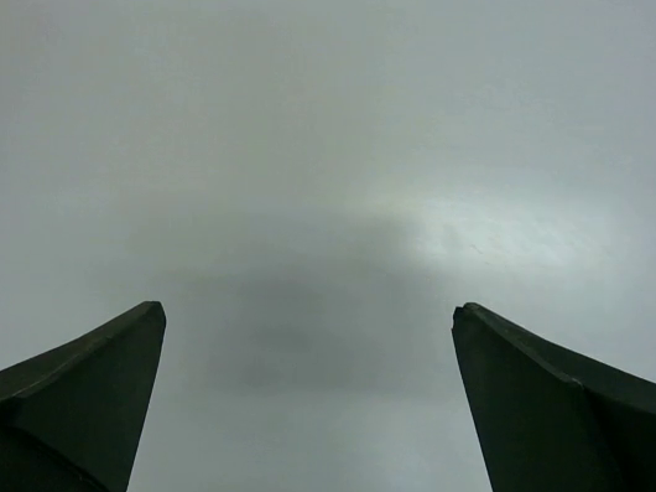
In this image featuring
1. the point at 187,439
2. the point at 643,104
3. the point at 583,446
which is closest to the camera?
the point at 583,446

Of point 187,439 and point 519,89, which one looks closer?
point 519,89

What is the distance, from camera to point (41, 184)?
33.8 centimetres

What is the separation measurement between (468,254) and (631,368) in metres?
0.116

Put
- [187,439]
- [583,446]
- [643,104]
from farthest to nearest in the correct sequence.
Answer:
[187,439] → [643,104] → [583,446]

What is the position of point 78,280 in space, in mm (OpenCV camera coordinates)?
(-175, 24, 335)

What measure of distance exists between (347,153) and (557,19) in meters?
0.151

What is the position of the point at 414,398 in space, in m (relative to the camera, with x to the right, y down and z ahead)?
(0.054, 0.095, 0.307)

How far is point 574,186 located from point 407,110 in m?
0.111

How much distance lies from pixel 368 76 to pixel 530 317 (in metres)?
0.181

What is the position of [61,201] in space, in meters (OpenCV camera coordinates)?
(-0.188, -0.031, 0.336)

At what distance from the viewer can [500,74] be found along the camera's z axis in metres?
0.301

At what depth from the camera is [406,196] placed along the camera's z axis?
0.308 meters

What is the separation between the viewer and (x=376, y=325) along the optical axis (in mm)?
310

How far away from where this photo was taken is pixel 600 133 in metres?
0.294

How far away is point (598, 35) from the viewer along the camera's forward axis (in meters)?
0.294

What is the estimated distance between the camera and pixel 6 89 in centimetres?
34.2

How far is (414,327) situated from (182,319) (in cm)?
15.3

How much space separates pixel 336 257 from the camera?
1.027 feet

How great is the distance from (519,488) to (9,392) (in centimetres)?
10.1

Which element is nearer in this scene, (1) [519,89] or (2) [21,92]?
(1) [519,89]

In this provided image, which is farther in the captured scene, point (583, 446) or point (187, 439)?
point (187, 439)

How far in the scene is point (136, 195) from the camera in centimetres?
33.0
